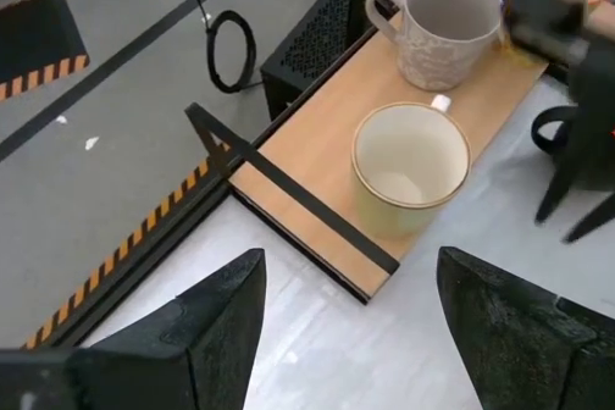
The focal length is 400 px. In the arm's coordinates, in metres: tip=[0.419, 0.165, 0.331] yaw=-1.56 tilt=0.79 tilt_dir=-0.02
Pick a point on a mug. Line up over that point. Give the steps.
Mug: at (449, 6)
Where the gripper would land: (321, 353)
Error right in the image ~ 0.139 m
Error up in the image ~ 0.345 m
Image right, in the arm's axes = (cos(yaw), sin(yaw)) = (cos(-1.56), sin(-1.56)) = (0.011, -1.000)
Image up, in the arm's axes = (-sin(yaw), cos(yaw)) = (1.000, 0.011)
Move = error right * image right + error up * image up = 0.139 * (0.011, -1.000) + 0.345 * (1.000, 0.011) = (0.347, -0.135) m
Goal = tip + move = (0.419, 0.165) + (0.347, -0.135) = (0.766, 0.030) m
Length of the move = sqrt(0.347**2 + (-0.135)**2) = 0.372 m
Already lined up (within 0.02 m)? 0.372 >= 0.02, so no
